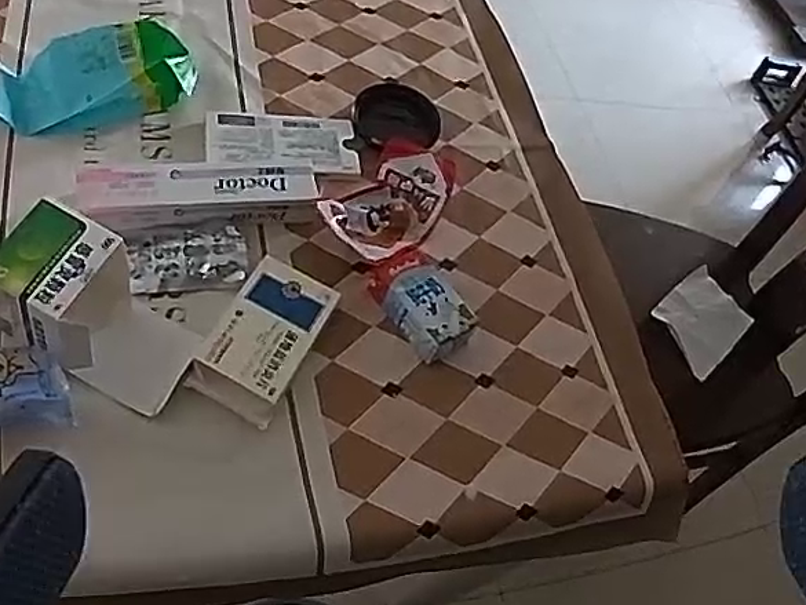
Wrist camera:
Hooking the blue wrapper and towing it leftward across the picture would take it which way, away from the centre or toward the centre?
Away from the centre
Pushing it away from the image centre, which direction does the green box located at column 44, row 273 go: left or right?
Left
